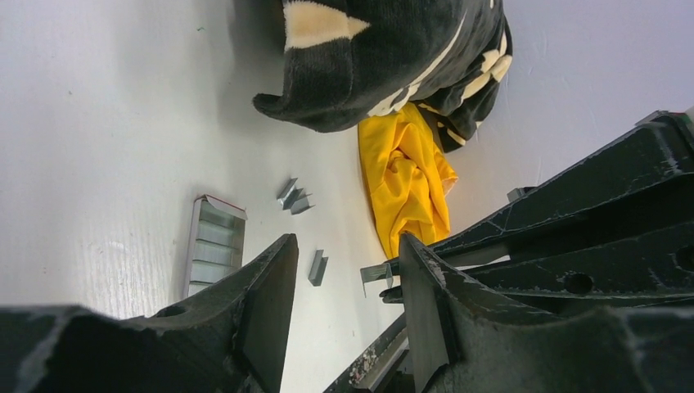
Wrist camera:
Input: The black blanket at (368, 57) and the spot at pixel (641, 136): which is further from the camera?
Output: The black blanket at (368, 57)
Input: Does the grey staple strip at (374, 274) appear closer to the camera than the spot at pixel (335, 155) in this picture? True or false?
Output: True
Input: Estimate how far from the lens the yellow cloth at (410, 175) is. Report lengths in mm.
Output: About 526 mm
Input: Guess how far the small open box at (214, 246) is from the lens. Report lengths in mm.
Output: About 228 mm
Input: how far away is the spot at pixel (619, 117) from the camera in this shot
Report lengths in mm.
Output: About 640 mm
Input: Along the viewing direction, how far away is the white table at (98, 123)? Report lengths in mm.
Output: About 178 mm
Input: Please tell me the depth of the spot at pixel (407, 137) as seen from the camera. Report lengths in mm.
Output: About 574 mm
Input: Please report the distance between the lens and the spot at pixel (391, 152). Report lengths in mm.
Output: About 559 mm
